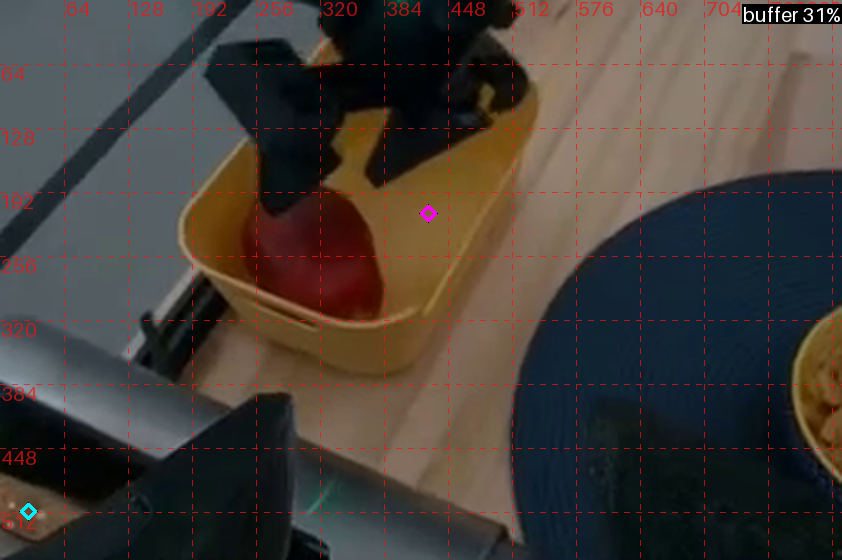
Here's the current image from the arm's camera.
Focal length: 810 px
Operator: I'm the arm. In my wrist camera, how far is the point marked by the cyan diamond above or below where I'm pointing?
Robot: Down by 75 millimetres.
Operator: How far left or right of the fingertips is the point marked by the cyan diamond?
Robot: Left by 107 millimetres.
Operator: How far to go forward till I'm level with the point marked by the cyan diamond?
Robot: About 89 millimetres.
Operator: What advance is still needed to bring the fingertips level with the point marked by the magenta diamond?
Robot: About 402 millimetres.
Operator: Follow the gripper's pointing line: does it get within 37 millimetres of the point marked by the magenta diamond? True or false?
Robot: False.
